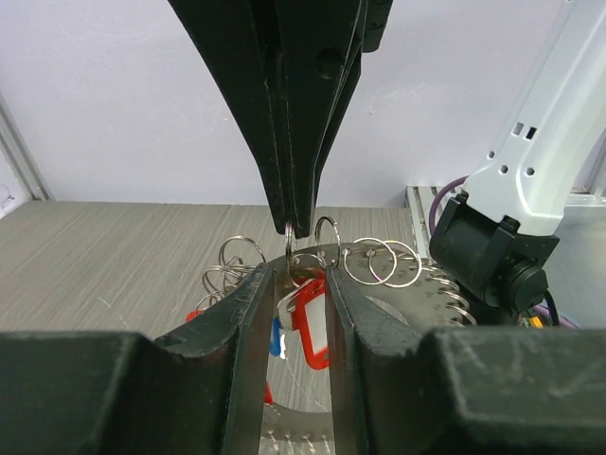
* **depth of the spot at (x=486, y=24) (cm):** 49.6
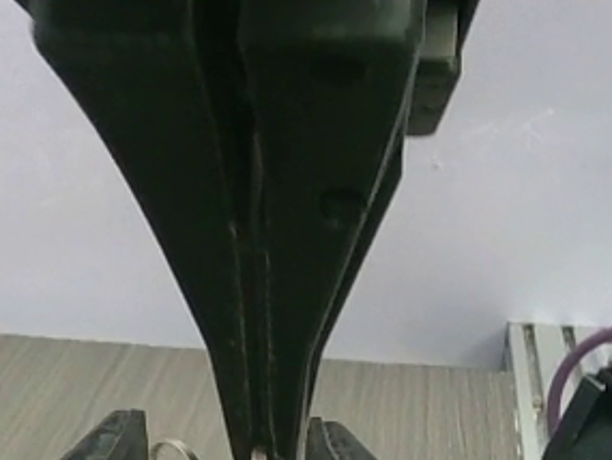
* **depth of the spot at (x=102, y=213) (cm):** 69.2
